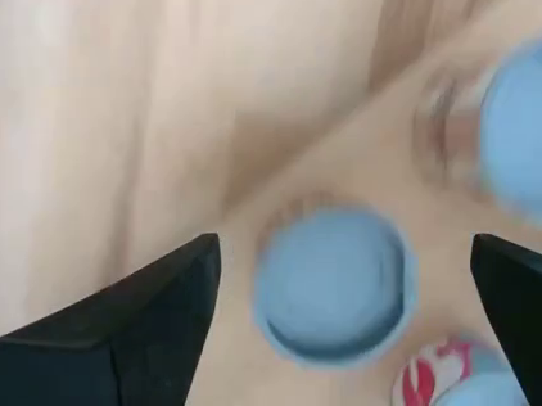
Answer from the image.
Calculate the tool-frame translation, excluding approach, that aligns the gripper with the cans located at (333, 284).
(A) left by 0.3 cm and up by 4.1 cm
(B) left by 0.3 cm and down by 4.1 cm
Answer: (B) left by 0.3 cm and down by 4.1 cm
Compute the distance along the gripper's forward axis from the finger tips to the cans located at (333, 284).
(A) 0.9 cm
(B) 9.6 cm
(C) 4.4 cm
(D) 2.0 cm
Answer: (C) 4.4 cm
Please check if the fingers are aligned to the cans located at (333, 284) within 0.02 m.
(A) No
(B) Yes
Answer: (A) No
